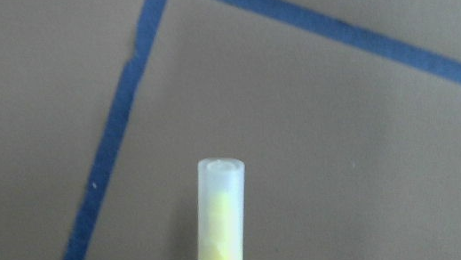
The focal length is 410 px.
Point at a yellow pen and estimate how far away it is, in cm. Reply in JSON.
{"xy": [221, 175], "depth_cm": 14.0}
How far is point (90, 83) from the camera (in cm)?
19.5
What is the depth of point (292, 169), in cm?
20.0
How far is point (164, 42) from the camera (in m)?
0.197
